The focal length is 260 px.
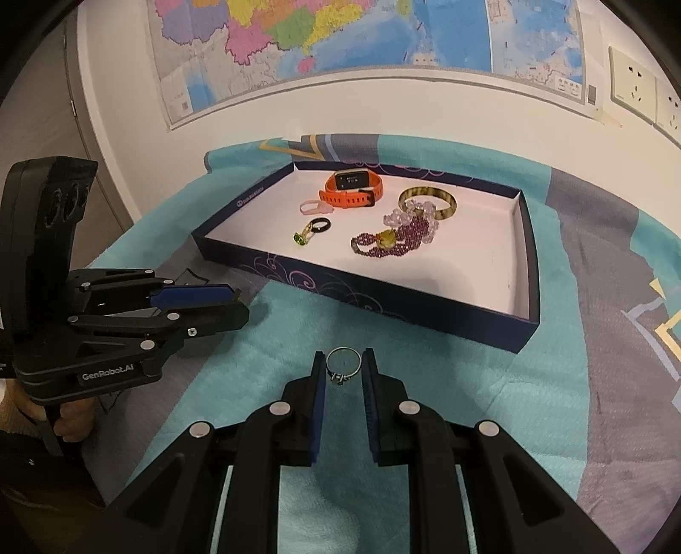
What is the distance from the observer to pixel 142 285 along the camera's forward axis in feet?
0.448

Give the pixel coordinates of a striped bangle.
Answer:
(428, 200)

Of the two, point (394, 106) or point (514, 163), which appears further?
point (394, 106)

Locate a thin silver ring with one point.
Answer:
(343, 365)

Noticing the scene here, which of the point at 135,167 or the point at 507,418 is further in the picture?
the point at 135,167

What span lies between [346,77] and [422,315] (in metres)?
0.366

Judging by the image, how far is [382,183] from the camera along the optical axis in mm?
288

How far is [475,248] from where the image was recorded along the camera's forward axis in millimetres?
202

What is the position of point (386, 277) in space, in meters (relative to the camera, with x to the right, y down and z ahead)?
(0.033, -0.013, 0.193)

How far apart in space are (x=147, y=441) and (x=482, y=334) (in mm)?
229

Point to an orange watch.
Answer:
(353,188)

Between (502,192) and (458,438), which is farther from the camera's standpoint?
(502,192)

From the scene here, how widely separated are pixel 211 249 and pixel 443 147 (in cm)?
31.6

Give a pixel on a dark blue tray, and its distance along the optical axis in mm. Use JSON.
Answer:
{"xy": [426, 313], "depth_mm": 149}

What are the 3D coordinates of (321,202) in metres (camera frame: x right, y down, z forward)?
(-0.022, -0.100, 0.268)

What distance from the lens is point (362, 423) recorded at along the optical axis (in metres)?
0.124

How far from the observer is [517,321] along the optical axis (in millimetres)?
117

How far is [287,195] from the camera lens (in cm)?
31.4

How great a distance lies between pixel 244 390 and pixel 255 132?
19.41 inches

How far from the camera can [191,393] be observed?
146 millimetres

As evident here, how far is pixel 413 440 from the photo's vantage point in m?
0.068
